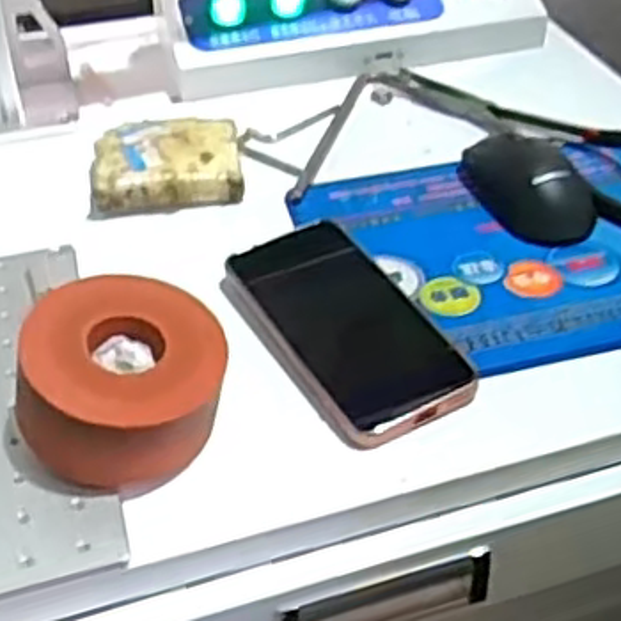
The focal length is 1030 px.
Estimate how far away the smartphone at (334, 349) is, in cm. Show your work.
Edge pixels: (267, 241), (424, 425)
True size across the line of sight: about 13.6 cm
Size in pixels = sqrt((424 - 267)^2 + (425 - 241)^2) = 242 px
Depth = focal length * true size / size in pixels = 1030 * 13.6 / 242 = 57.9 cm
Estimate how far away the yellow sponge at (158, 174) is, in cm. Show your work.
Edge pixels: (89, 173), (240, 158)
True size across the line of sight: about 10.5 cm
Size in pixels = sqrt((240 - 89)^2 + (173 - 158)^2) = 152 px
Depth = focal length * true size / size in pixels = 1030 * 10.5 / 152 = 71.2 cm
